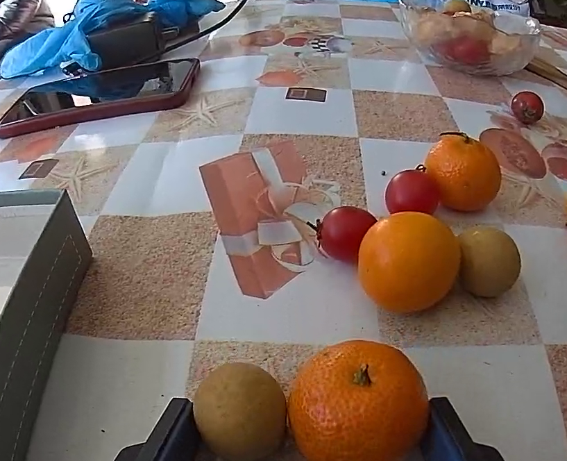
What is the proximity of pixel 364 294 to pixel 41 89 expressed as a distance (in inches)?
12.68

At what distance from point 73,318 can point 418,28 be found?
1.023 feet

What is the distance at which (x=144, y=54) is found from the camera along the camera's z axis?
336mm

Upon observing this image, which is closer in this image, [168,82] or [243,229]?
[243,229]

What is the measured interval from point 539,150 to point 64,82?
35.9cm

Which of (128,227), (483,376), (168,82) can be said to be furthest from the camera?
(168,82)

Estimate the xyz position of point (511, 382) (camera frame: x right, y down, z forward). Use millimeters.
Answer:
(77, 49, 122)

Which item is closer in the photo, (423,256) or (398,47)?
(423,256)

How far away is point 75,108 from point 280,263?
210 mm

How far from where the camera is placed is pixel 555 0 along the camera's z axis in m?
1.512

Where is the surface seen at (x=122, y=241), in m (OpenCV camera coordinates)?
(-0.071, 0.003, 0.179)

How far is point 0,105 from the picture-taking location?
320 millimetres

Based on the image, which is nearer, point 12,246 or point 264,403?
point 264,403

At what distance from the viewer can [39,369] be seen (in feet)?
0.404

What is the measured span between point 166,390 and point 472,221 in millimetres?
145

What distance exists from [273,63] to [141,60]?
116 mm

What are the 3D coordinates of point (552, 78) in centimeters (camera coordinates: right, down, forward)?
(23.9, -15.0, 31.7)

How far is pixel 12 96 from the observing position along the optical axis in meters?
0.332

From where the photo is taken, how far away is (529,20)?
0.988 ft

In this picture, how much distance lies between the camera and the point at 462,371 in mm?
126

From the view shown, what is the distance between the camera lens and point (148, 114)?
0.269 meters

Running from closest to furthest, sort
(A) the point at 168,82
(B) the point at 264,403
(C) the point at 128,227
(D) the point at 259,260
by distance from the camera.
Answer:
1. (B) the point at 264,403
2. (D) the point at 259,260
3. (C) the point at 128,227
4. (A) the point at 168,82

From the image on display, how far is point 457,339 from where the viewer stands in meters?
0.135
